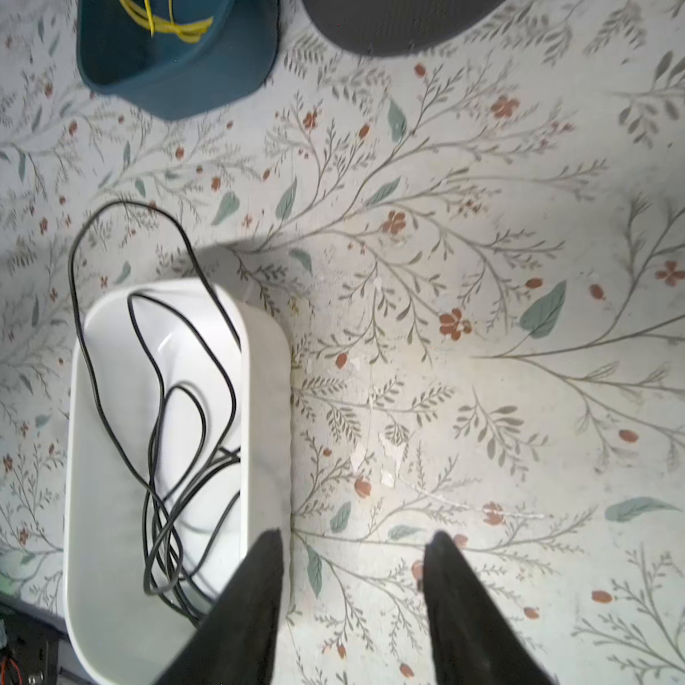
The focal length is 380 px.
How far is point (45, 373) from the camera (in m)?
0.408
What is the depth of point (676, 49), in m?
0.198
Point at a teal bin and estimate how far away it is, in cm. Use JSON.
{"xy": [174, 77], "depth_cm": 27.4}
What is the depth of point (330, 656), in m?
0.255
